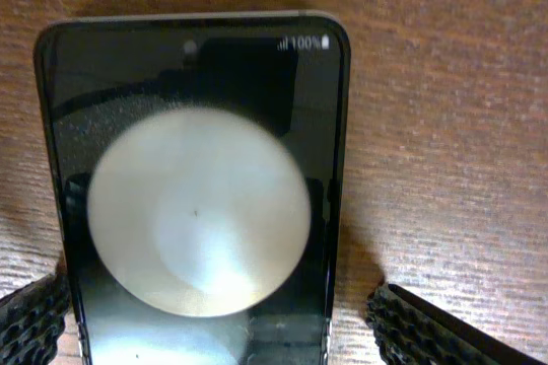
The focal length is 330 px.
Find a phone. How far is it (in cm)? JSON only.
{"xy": [253, 66], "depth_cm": 7.4}
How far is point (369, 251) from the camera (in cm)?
9.3
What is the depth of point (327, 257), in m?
0.09
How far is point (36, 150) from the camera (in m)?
0.09
